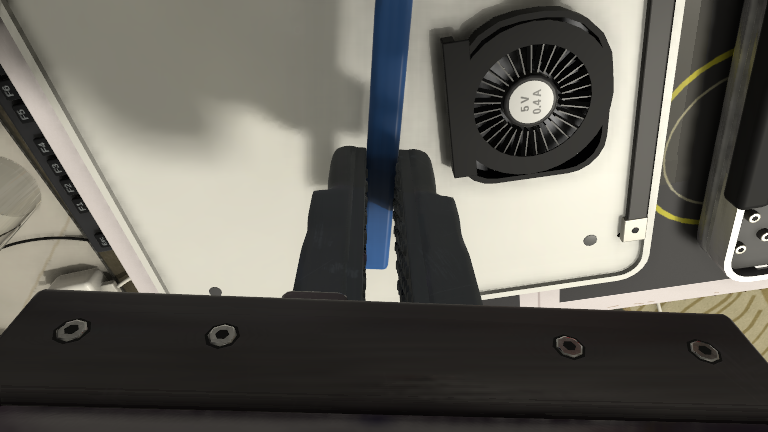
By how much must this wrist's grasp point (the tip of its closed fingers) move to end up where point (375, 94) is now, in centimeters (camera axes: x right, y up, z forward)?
(-0.1, 2.1, -2.2)

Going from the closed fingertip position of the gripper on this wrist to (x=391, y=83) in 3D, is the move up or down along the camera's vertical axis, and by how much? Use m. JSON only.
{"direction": "up", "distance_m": 0.024}

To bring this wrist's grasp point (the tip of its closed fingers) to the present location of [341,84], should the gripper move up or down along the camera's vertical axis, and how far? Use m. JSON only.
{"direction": "up", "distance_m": 0.034}

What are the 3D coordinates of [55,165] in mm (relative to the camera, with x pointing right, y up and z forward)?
(-270, 41, 405)

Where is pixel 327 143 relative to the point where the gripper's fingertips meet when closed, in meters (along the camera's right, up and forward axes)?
(-0.021, 0.015, 0.030)

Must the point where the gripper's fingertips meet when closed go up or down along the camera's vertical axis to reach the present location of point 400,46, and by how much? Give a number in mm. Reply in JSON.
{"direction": "up", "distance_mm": 33}

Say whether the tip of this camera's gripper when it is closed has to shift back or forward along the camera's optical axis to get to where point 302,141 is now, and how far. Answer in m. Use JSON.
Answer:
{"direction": "forward", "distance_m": 0.029}

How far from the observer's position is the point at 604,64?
169 mm

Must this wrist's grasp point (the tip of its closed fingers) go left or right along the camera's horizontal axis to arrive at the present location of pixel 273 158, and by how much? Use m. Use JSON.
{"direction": "left", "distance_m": 0.043}

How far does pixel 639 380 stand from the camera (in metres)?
0.068

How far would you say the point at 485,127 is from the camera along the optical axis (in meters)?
0.185

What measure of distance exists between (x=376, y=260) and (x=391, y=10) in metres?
0.082

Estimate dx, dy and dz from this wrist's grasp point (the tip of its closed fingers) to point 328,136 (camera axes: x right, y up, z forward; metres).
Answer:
(-0.020, 0.017, 0.028)

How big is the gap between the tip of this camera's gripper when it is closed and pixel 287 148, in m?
0.050

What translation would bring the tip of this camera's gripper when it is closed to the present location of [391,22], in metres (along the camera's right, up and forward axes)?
(0.003, 0.038, -0.032)

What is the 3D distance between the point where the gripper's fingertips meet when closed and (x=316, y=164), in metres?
0.044

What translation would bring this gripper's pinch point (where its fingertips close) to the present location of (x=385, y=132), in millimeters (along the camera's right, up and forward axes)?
(2, 11, -16)

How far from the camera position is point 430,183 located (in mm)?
140
